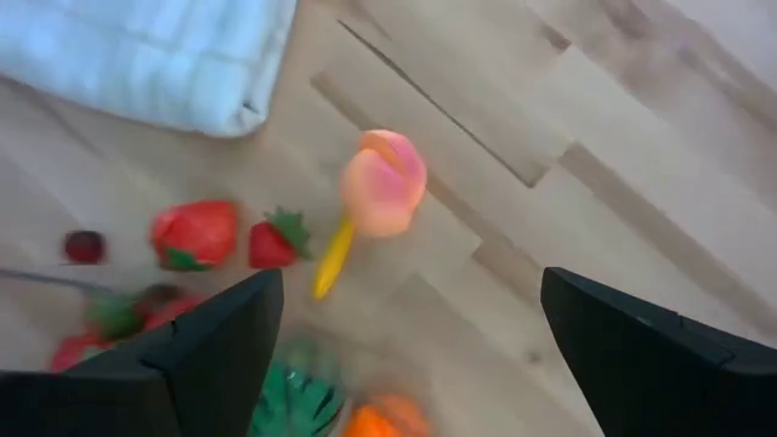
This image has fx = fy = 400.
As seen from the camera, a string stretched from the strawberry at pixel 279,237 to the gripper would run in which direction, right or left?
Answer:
right
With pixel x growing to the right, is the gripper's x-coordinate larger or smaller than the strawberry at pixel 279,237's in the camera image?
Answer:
larger
